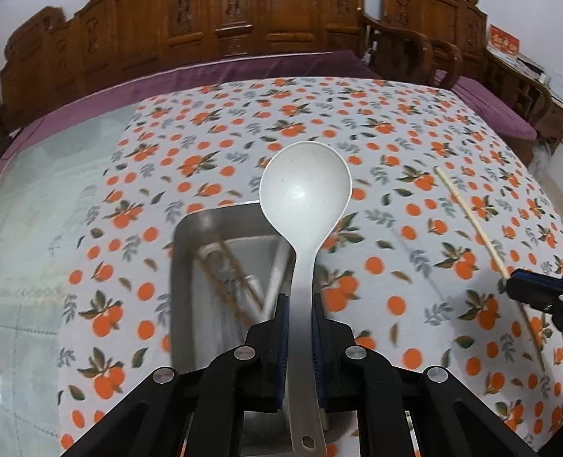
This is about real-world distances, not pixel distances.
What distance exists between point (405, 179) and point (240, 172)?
0.23m

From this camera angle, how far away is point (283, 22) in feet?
2.99

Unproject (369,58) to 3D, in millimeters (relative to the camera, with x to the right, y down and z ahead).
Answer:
(361, -734, 914)

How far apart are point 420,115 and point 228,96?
16.04 inches

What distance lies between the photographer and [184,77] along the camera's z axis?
0.87 meters

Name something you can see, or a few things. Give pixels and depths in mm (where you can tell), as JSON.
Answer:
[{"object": "chopstick", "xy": [467, 210]}, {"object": "white ladle", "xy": [305, 193], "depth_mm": 151}, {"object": "grey metal utensil tray", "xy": [184, 287], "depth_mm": 228}]

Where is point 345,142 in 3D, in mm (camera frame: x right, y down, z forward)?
(100, -136, 393)

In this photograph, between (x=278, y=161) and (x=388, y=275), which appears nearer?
(x=278, y=161)

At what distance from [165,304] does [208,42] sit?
3.811 ft

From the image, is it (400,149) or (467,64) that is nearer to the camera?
(400,149)

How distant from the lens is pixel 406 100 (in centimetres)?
51.0

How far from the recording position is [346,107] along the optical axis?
1.528 ft

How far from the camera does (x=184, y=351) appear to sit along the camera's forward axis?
19.1 cm

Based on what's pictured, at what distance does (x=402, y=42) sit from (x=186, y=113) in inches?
29.25

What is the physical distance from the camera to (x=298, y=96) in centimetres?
48.9

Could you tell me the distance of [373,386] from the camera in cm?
6.1

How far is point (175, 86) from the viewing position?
82.2cm

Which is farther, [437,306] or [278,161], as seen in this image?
[437,306]
